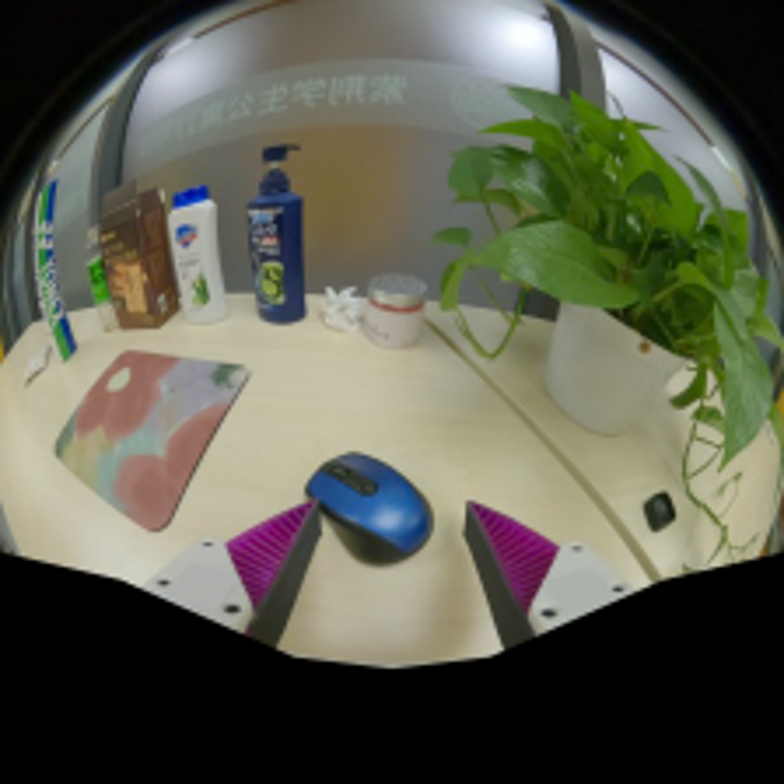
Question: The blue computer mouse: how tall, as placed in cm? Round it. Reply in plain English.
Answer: It's 4 cm tall.

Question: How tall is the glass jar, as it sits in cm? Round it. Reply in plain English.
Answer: I'd say 7 cm.

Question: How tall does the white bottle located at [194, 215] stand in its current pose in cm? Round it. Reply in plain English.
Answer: Its top is 19 cm up.

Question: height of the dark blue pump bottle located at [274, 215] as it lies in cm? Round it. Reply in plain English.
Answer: I'd say 20 cm.

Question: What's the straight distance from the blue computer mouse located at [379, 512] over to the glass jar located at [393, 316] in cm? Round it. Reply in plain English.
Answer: approx 22 cm

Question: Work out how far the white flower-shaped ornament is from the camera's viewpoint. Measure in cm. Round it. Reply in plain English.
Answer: Approximately 38 cm.

